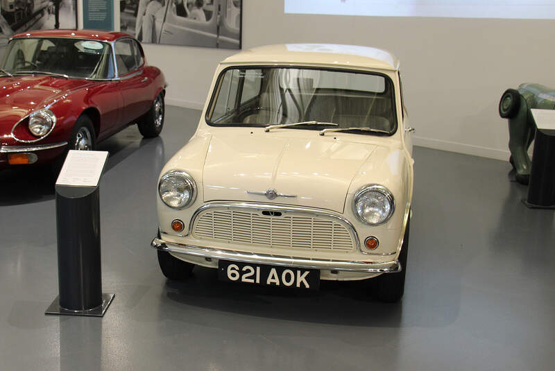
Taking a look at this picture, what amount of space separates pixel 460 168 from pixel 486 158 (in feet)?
2.85

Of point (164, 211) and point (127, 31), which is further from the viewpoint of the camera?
point (127, 31)

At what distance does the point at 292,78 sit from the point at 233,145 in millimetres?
770

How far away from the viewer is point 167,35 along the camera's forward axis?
11133 millimetres

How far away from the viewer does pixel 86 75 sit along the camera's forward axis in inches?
239

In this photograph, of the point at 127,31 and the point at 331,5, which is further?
the point at 127,31

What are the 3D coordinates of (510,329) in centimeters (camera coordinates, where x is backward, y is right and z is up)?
(-327, 134, -83)

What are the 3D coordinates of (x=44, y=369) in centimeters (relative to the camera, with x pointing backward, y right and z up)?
(-273, -112, -89)

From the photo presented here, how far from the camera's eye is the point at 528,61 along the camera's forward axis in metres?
7.30

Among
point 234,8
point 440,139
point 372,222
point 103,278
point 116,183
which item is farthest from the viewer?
point 234,8

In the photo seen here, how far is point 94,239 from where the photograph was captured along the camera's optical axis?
126 inches

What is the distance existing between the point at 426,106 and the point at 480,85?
2.64 feet

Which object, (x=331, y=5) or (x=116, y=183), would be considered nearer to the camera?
(x=116, y=183)

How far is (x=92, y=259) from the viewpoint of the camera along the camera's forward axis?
3.21m

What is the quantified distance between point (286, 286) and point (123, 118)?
4.13 meters

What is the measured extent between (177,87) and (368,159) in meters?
8.43

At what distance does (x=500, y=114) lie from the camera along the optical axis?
6758mm

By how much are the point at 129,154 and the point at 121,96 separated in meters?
0.85

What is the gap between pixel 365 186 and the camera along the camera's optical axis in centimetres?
306

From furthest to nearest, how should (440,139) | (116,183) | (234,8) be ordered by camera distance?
(234,8) > (440,139) > (116,183)

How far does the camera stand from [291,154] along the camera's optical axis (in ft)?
11.2

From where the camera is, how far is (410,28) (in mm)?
8070

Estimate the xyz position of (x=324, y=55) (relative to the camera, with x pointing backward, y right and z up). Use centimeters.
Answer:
(-407, 34, 93)
